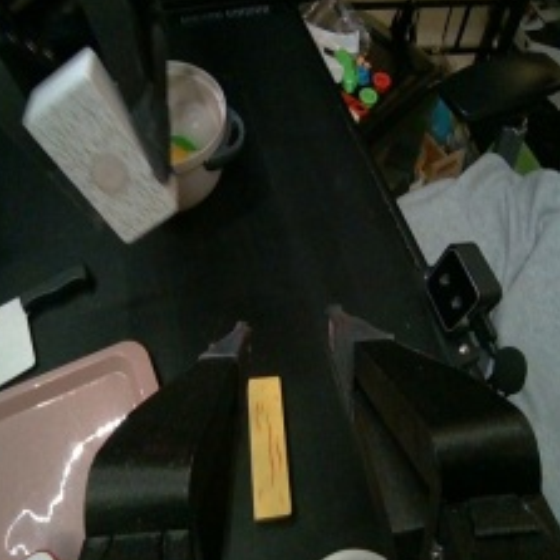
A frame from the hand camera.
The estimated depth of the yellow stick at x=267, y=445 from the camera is 285 mm.
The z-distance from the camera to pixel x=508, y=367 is 279 mm.
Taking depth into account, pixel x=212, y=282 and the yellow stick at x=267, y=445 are 127 mm apart.
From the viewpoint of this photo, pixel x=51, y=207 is 388 mm away.
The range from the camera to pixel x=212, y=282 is 359 mm.
